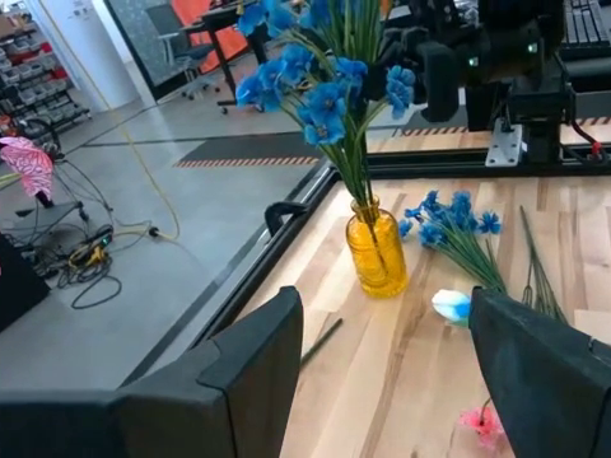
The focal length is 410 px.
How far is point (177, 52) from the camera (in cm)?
503.7
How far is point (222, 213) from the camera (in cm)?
268.8
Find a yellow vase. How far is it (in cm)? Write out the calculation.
Position in the image: (371, 230)
Edges: (351, 253), (400, 243)
Apparent size = sqrt((400 - 351)**2 + (253 - 243)**2) = 50 px
Actual size ~ 6.0 cm
Depth = focal length * actual size / apparent size = 410 * 6.0 / 50 = 49.2 cm
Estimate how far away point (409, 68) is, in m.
0.380
